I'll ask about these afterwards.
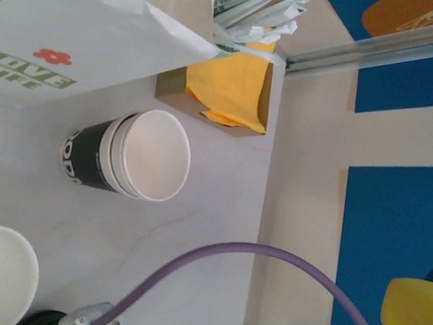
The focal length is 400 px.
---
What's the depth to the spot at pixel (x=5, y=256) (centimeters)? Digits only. 34.3
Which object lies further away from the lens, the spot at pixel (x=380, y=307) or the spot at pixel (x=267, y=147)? spot at pixel (x=267, y=147)
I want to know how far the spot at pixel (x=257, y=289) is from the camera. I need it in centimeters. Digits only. 80.4
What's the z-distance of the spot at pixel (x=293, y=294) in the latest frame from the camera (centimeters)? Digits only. 76.1
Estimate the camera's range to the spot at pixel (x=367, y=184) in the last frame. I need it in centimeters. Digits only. 75.4
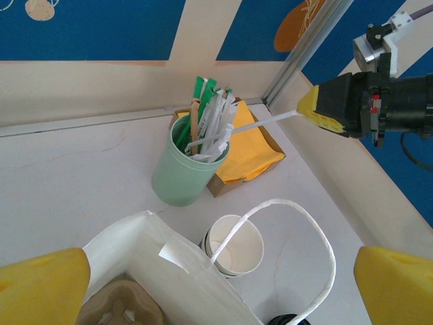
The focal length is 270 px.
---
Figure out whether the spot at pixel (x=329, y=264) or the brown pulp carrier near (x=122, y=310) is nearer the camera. brown pulp carrier near (x=122, y=310)
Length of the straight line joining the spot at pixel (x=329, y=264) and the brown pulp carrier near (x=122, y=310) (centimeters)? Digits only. 43.9
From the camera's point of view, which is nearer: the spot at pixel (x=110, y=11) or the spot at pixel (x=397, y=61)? spot at pixel (x=110, y=11)
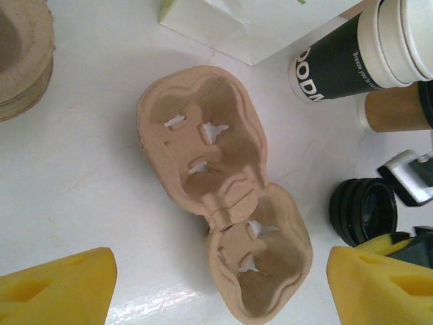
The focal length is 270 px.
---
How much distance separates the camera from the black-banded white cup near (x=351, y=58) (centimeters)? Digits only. 25.1
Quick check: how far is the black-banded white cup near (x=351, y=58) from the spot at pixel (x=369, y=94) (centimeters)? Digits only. 17.5
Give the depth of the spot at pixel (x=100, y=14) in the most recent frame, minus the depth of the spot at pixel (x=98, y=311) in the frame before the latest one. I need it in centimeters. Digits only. -14.8
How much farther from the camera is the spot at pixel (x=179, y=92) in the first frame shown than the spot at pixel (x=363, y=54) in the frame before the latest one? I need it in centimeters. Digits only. 21.4
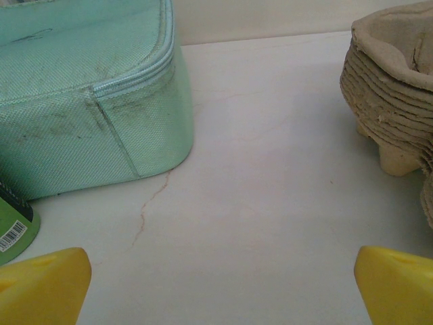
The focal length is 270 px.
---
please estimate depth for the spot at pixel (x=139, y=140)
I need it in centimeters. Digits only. 19.1
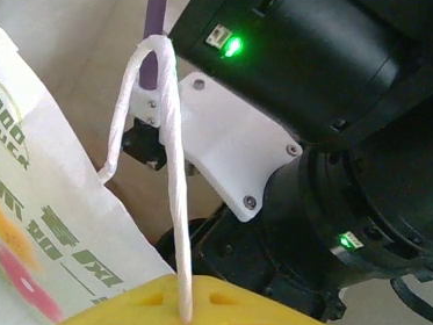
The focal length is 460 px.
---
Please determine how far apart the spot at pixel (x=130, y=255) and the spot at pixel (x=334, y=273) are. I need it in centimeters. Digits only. 8.1
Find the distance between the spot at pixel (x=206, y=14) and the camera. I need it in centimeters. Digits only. 11.2
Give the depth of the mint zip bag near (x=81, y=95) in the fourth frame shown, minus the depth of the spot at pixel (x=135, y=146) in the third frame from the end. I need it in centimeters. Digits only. -5.4
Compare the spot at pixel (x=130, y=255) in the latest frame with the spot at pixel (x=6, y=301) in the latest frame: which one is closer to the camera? spot at pixel (x=130, y=255) in the latest frame
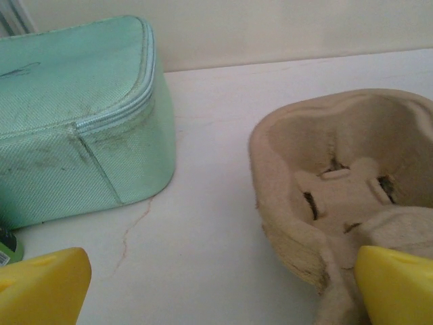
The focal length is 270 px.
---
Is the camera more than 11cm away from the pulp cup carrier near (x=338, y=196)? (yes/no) Yes.
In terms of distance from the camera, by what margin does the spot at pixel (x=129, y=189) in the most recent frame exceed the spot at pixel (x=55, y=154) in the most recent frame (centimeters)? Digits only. 3.7
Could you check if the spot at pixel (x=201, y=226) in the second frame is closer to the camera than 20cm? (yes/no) No.
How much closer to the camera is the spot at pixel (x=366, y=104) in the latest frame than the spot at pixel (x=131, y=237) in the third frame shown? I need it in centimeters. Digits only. 4.5
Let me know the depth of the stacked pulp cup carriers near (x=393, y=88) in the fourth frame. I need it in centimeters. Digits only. 14.3
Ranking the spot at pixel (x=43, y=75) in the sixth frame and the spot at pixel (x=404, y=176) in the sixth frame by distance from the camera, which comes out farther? spot at pixel (x=43, y=75) in the sixth frame
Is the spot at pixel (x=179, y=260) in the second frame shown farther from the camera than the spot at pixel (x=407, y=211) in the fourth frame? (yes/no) Yes.
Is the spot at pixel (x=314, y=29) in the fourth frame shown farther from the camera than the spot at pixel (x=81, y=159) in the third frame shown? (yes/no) Yes.
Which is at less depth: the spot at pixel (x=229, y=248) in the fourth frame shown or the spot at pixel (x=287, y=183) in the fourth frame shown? spot at pixel (x=229, y=248) in the fourth frame shown
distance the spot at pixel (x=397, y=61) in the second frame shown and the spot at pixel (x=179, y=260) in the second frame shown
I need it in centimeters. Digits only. 64.0
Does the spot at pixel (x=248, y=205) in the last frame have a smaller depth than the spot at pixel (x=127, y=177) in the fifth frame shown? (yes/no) Yes.
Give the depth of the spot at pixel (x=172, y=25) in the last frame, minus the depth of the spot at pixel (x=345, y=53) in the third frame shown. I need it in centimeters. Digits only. 14.8
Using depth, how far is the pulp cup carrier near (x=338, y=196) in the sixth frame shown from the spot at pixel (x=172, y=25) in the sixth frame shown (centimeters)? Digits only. 36.1
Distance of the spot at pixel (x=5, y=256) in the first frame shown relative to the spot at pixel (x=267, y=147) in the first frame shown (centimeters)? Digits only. 55.0
